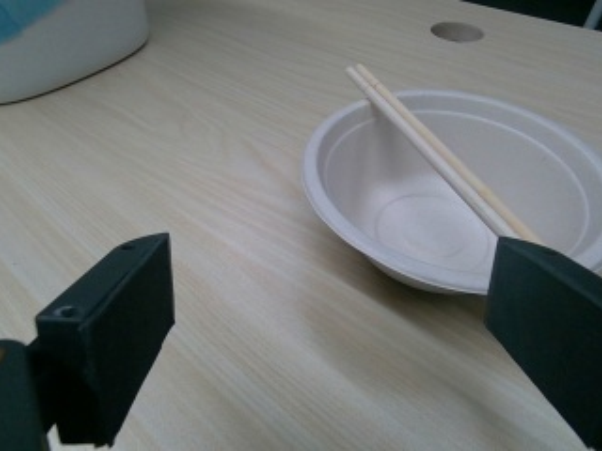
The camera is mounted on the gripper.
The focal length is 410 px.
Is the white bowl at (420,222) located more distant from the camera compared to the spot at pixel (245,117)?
No
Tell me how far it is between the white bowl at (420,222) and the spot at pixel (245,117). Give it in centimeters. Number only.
15
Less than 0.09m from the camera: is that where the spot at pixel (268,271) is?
No
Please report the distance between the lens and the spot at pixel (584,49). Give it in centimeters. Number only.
37
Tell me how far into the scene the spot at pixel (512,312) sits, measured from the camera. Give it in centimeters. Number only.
9
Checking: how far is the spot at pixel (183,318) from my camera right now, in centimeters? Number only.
18
